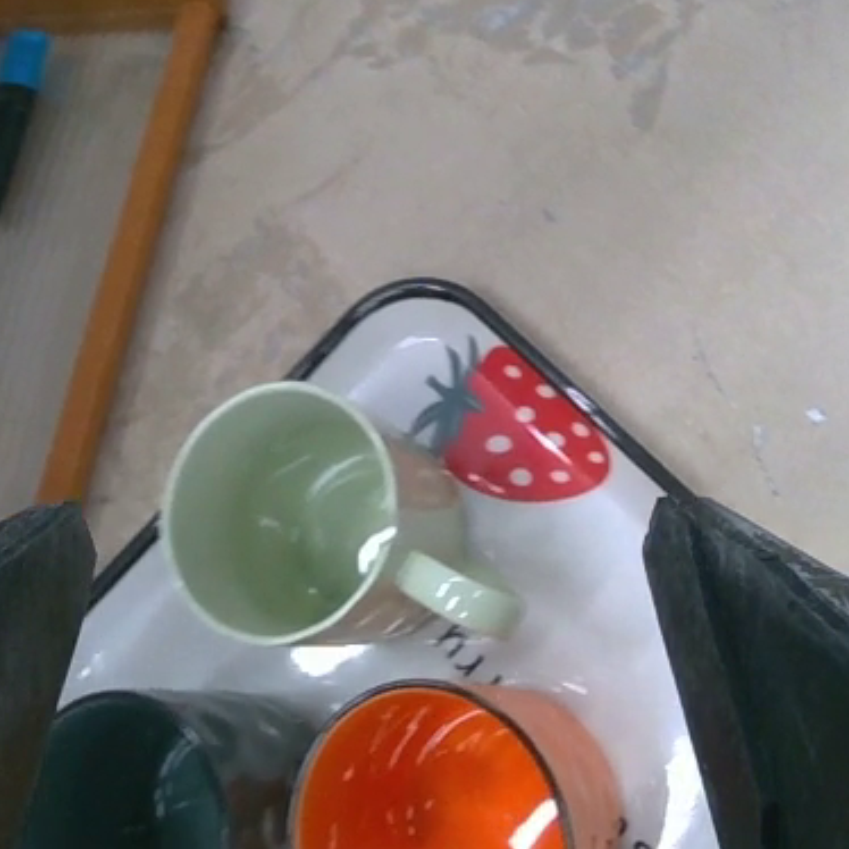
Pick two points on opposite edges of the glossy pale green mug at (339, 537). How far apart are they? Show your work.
Real span: about 8.2 cm
Edge pixels: (336, 396), (343, 644)
Span in pixels = sqrt((343 - 336)^2 + (644 - 396)^2) = 248 px
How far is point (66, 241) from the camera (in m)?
0.505
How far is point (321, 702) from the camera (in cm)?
38.9
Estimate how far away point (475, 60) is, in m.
0.457
